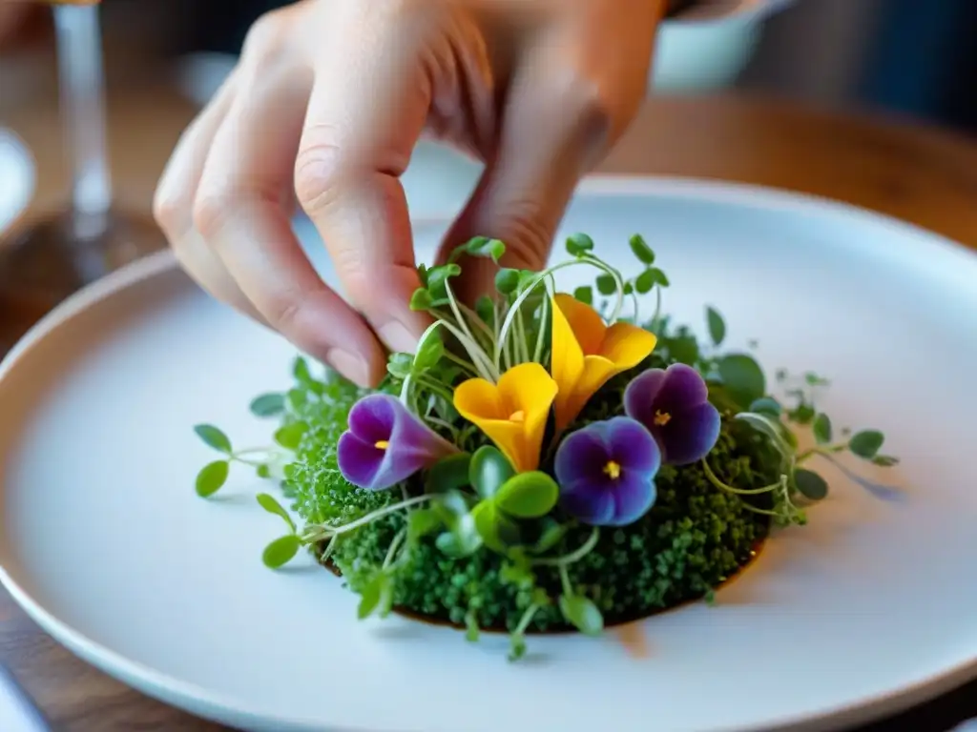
In this image, the depth of the microgreen stem seen at 369,518 is roughly thirty-four centimetres.
The yellow flower seen at 589,354 lies at a distance from the purple pansy flower seen at 385,444 of about five centimetres.
In this image, the depth of the purple pansy flower seen at 385,444 is roughly thirty-four centimetres.
